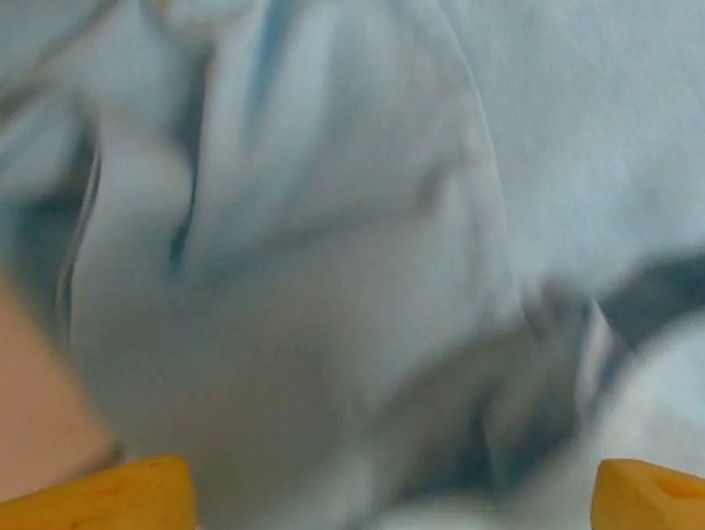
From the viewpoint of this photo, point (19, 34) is 15.3 cm away.
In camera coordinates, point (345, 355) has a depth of 14.9 cm.
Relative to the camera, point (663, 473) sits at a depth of 8.2 cm.
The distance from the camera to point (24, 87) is 15.1 cm.
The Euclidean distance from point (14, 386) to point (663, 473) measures 13.2 cm.
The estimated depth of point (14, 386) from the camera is 14.0 cm.
